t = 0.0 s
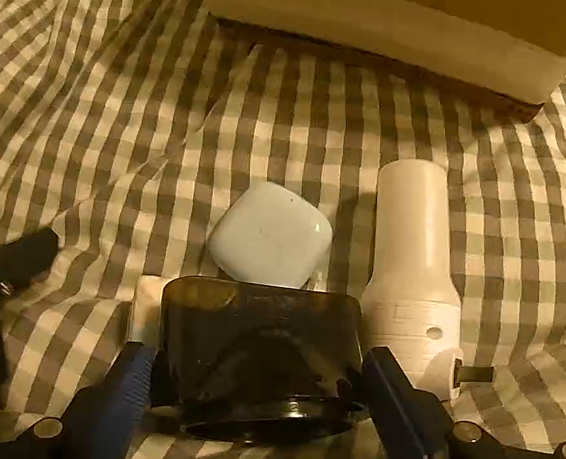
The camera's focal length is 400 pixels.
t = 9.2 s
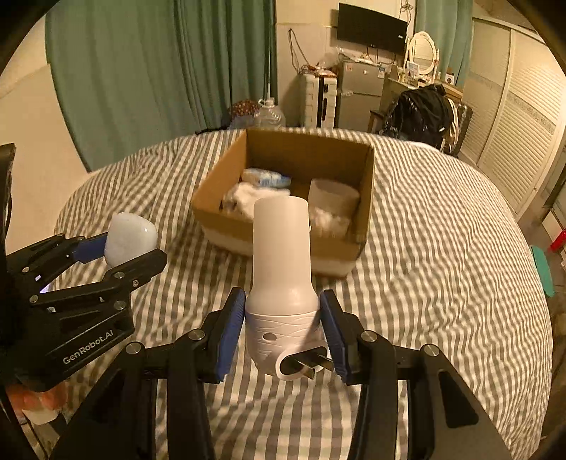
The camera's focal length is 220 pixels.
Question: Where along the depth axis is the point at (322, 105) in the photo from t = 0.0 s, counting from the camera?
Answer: 8.4 inches.

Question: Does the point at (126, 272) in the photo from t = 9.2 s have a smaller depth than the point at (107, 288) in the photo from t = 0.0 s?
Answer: Yes.

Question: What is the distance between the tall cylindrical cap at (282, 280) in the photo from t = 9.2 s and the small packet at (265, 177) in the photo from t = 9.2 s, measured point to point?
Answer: 10.3 inches.

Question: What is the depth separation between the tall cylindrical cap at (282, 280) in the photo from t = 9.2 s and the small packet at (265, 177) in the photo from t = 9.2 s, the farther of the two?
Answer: 9.1 inches.

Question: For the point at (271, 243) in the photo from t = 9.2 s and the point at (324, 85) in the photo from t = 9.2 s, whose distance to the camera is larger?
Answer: The point at (324, 85) in the photo from t = 9.2 s.

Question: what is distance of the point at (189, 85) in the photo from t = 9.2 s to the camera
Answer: 62.9 inches.

